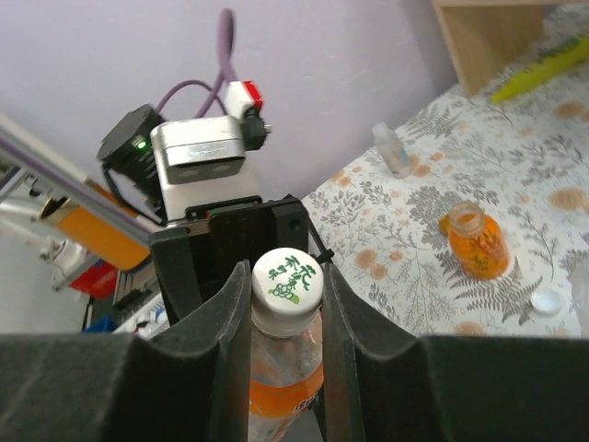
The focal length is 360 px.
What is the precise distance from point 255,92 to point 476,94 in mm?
667

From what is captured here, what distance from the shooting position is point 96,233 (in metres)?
0.943

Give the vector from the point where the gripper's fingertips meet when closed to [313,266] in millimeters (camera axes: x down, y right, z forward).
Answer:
(-3, 9, -10)

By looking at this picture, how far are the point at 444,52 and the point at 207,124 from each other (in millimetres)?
753

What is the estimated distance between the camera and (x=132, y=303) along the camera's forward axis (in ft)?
3.358

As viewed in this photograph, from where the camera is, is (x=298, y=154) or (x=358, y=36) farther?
(x=298, y=154)

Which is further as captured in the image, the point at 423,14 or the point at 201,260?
the point at 423,14

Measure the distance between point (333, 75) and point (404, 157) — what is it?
0.224 meters

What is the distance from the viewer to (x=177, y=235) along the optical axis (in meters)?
0.200

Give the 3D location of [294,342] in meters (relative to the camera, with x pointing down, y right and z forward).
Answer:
(0.050, 0.000, 0.155)

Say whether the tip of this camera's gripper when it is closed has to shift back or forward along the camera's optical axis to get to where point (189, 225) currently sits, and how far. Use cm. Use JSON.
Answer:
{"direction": "forward", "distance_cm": 6.6}

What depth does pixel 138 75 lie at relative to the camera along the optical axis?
0.636 meters

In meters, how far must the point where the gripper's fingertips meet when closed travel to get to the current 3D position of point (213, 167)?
0.077

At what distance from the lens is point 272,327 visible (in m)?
0.138

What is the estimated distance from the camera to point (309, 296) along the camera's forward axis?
13.2cm

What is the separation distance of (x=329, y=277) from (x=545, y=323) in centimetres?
42.4

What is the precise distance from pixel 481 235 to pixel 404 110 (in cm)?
46.8

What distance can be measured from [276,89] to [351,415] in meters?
0.716

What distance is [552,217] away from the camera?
490 mm

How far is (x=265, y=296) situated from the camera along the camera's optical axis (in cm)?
12.9

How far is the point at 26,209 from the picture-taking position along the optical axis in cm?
105.7

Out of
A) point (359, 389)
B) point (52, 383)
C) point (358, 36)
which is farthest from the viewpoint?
point (358, 36)

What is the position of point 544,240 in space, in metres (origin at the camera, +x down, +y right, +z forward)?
(0.021, 0.334, 0.479)

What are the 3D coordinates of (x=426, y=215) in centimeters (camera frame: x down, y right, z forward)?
(-1.5, 22.4, 61.3)

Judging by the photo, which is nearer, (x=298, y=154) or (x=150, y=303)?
(x=298, y=154)

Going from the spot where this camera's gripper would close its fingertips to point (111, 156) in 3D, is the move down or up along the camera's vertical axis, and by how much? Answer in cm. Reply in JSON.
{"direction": "up", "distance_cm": 6.7}

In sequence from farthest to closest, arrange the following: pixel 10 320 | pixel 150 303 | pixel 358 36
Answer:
pixel 10 320 > pixel 150 303 > pixel 358 36
